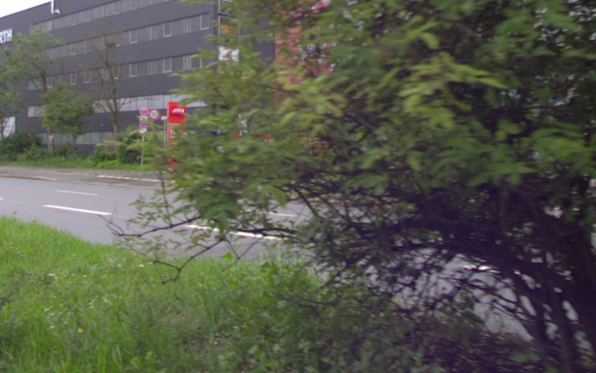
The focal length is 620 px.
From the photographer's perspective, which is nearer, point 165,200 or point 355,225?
point 355,225

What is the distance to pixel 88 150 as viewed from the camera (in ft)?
147

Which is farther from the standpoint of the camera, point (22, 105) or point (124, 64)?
point (22, 105)

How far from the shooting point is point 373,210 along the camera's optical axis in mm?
14562

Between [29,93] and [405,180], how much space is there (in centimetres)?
3147

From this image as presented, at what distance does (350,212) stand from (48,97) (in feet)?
105

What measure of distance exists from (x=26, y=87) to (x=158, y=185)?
110 ft

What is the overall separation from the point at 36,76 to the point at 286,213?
117ft

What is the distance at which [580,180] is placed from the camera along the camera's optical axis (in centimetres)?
207

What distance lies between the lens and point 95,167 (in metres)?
34.5

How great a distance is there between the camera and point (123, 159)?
35.7 metres

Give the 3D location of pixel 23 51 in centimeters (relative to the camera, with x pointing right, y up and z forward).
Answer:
(-1876, 892, 4189)

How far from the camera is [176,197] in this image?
59.2 ft

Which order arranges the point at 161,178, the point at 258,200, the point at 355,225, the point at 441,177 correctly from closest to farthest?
the point at 355,225 → the point at 258,200 → the point at 441,177 → the point at 161,178

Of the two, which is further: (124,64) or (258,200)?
(124,64)

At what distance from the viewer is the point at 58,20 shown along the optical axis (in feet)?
155

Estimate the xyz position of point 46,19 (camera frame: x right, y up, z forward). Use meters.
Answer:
(-20.03, 12.85, 48.60)

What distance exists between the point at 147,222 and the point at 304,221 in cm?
297

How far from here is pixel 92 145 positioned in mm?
44407

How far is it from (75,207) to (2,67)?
38.8m

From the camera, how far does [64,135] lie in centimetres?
4748

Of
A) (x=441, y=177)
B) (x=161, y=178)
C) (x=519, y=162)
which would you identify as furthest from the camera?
(x=161, y=178)

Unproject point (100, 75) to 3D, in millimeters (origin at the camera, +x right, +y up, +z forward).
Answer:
(-11728, 6393, 36483)
